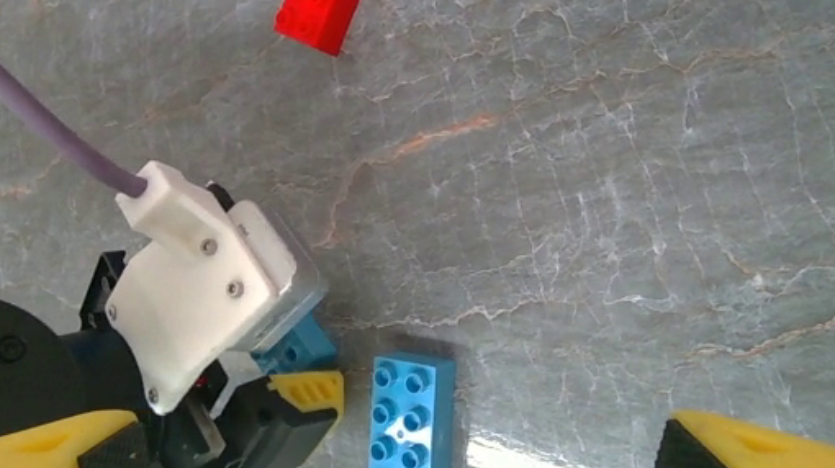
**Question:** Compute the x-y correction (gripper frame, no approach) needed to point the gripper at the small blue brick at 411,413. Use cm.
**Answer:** The gripper should go 0.5 cm right and 12.7 cm down.

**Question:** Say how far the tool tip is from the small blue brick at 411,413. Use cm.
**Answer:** It measures 18.5 cm.

